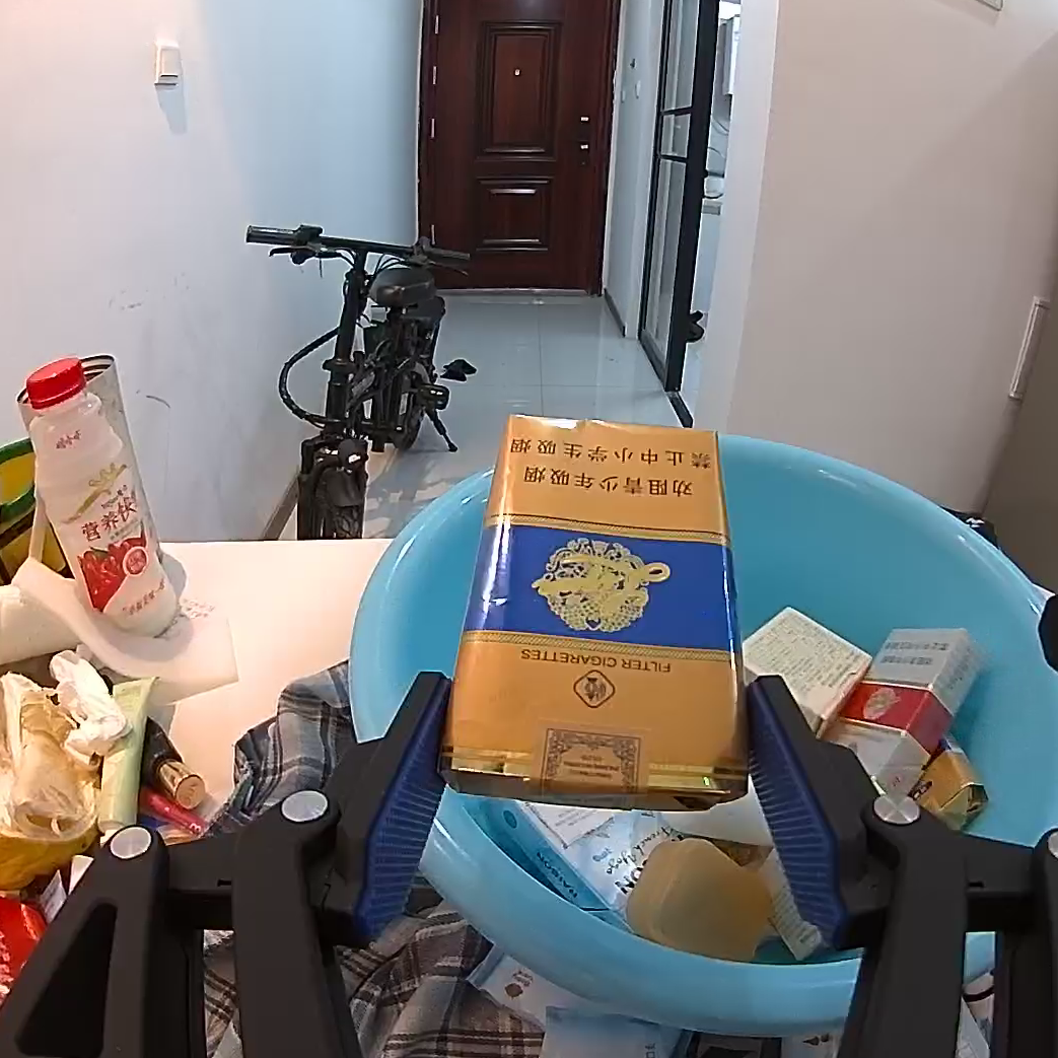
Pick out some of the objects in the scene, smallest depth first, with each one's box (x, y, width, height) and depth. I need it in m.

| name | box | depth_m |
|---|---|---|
| red white cigarette box | [839, 629, 143, 127] | 0.253 |
| plastic water bottle | [26, 358, 153, 278] | 0.277 |
| black bicycle | [245, 225, 231, 314] | 1.575 |

